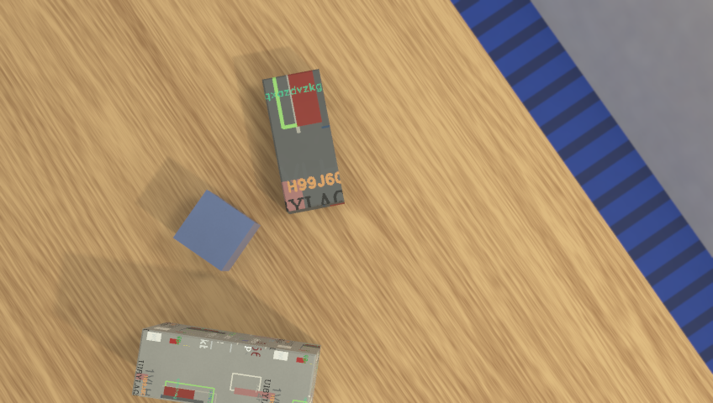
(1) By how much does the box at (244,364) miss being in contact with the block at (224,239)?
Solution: 30 mm
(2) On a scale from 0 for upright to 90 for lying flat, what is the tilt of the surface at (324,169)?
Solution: 90°
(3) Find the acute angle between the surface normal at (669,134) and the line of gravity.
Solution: 90°
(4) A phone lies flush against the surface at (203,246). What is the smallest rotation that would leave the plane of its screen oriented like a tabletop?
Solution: 0°
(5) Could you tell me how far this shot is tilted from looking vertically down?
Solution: 4°
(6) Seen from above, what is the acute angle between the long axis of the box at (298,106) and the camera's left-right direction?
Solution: 79°
